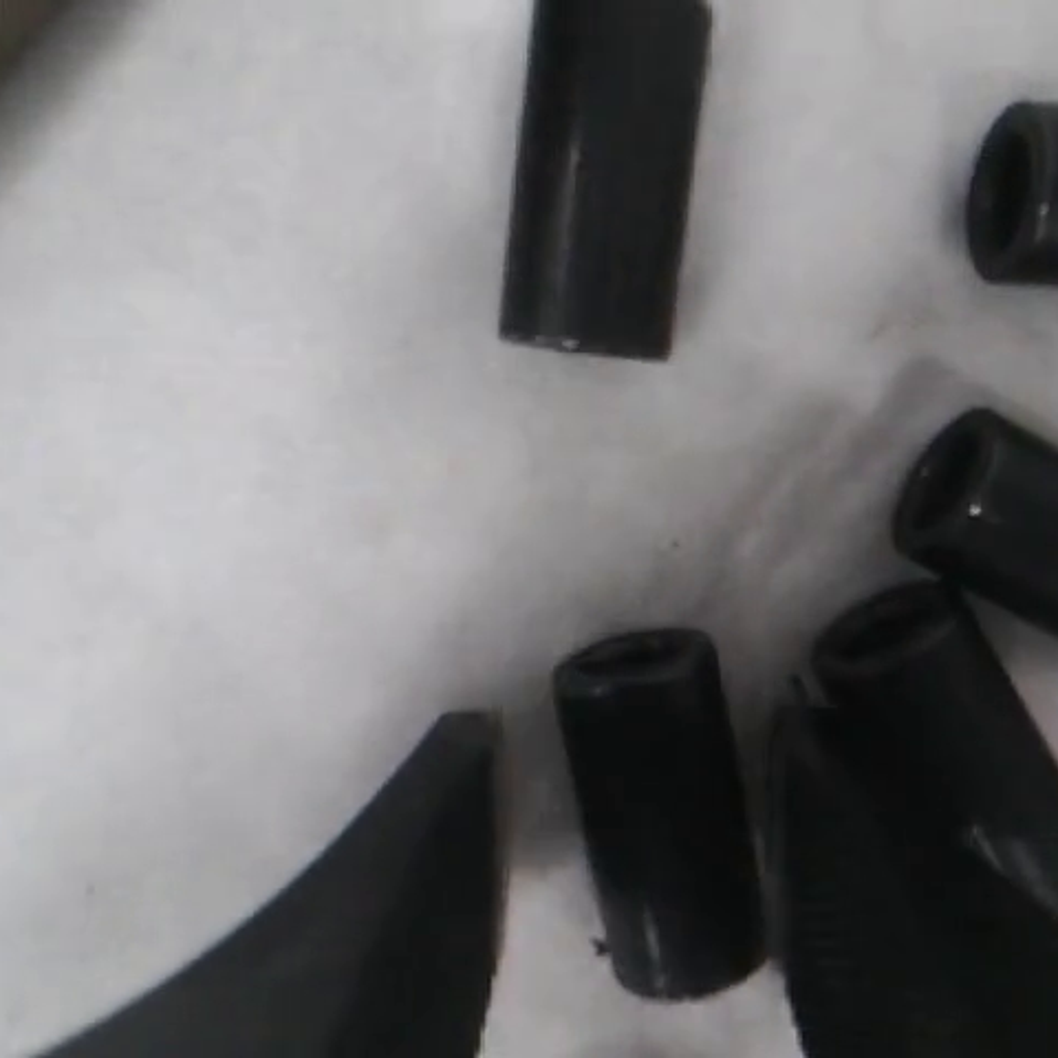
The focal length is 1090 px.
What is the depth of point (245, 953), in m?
0.072
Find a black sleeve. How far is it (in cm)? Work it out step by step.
Position in the image: (657, 805)
Endpoints: (628, 634), (694, 998)
Apparent size = √((694 − 628)² + (998 − 634)²) = 370 px
Actual size ≈ 3.8 cm
Distance from the camera = focal length × actual size ÷ apparent size = 1090 × 3.8 ÷ 370 = 11.2 cm
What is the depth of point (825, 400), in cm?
12.7
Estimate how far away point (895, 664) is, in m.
0.110
